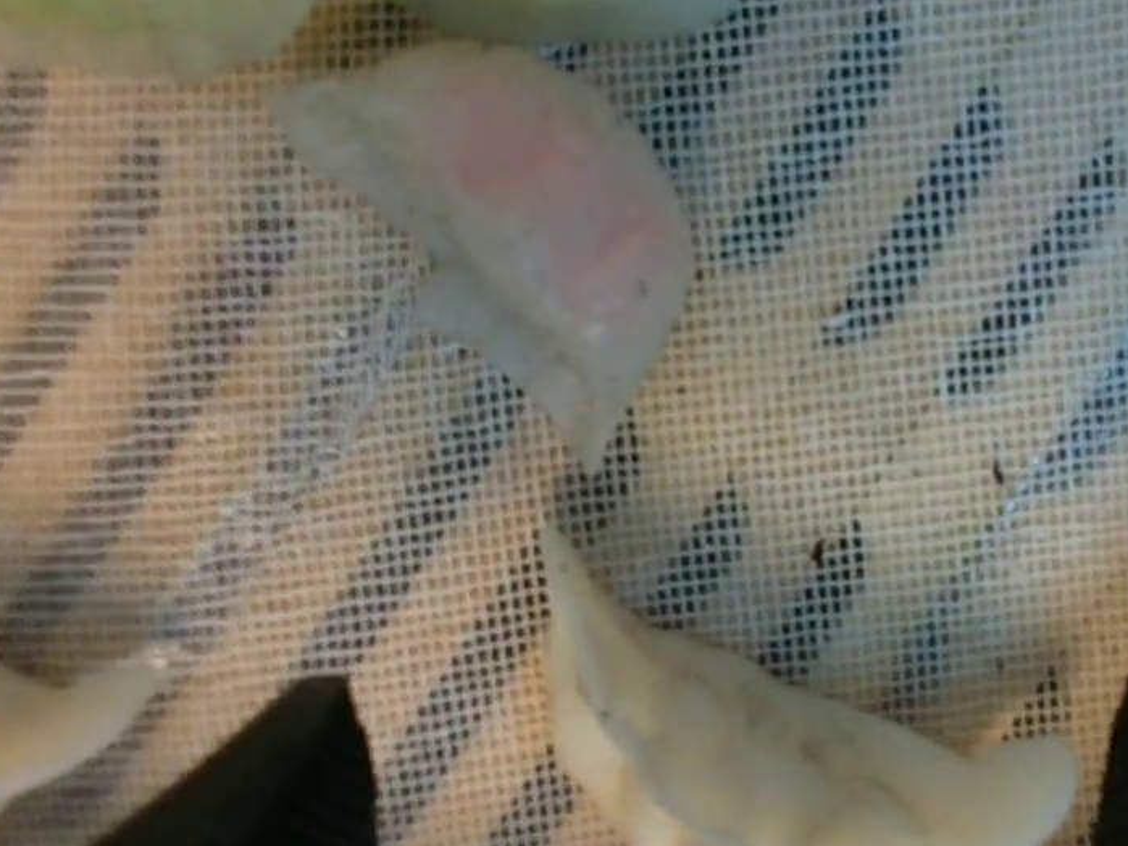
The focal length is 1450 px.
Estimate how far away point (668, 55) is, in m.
0.142
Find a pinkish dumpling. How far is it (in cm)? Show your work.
Pixel: (528, 223)
Edges: (397, 55), (645, 372)
Span in pixels = sqrt((645 - 397)^2 + (372 - 55)^2) = 402 px
Real span: about 3.6 cm
Distance from the camera = focal length * real span / span in pixels = 1450 * 3.6 / 402 = 13.0 cm
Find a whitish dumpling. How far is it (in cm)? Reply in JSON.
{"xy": [783, 785], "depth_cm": 13.8}
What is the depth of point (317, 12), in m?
0.135
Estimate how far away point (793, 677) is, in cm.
15.0
